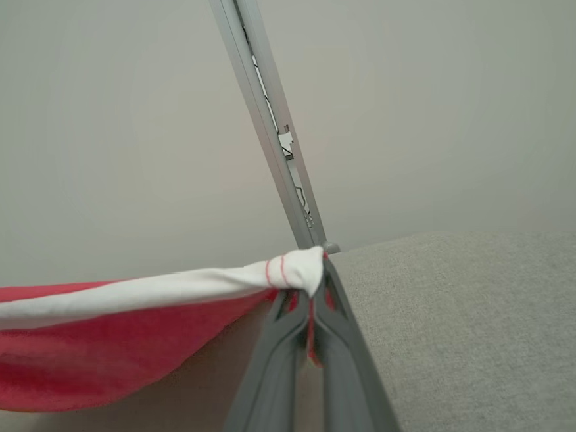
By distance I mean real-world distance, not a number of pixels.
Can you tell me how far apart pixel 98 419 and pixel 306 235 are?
0.51 m

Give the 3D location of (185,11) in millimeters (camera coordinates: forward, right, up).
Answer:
(570, -169, 340)

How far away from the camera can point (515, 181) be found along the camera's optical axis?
60.3 centimetres

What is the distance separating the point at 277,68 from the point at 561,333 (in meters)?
0.56

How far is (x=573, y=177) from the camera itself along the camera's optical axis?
583mm

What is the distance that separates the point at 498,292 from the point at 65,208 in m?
0.83

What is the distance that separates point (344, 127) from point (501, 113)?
0.28m

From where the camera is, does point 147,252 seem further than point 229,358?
Yes

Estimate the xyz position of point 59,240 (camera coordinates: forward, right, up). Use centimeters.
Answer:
(77.6, -53.1, -5.7)

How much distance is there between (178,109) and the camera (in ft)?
2.08

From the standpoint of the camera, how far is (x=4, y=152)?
0.70 m

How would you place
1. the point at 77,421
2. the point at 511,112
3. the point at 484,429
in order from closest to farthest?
the point at 484,429
the point at 77,421
the point at 511,112

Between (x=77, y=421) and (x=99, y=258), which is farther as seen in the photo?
(x=99, y=258)

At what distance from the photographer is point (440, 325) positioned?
23.3 cm

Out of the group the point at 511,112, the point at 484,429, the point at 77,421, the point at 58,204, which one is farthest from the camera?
the point at 58,204

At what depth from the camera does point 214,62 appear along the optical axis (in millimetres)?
595

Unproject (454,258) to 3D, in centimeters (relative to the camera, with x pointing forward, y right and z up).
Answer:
(31.1, 16.6, -4.2)

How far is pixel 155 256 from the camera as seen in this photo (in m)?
0.76

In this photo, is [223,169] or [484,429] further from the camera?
[223,169]

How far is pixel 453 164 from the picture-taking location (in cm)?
60.9

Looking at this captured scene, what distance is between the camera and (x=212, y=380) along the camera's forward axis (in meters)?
0.25

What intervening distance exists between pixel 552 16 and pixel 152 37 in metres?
0.66

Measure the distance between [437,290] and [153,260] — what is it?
2.189ft
